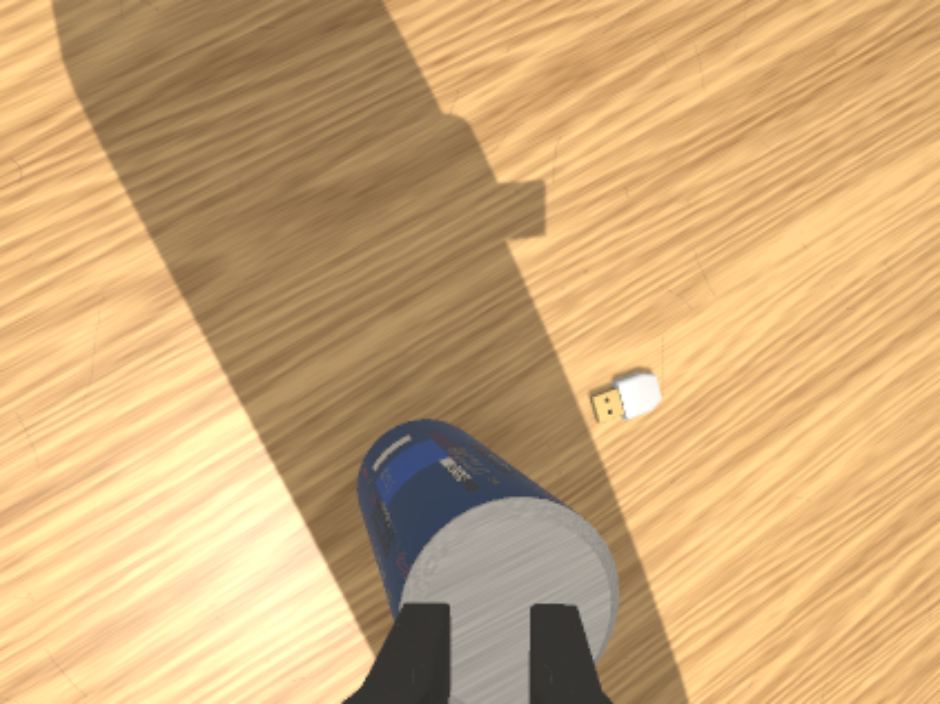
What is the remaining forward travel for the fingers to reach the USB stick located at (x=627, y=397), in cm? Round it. Approx. 18 cm
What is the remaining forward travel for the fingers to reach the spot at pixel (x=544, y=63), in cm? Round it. Approx. 18 cm
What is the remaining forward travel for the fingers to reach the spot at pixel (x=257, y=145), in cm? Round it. Approx. 15 cm
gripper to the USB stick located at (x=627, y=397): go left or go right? Right
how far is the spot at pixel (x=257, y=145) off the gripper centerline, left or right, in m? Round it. 0.09 m left
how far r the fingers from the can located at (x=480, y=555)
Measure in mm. Approx. 27 mm
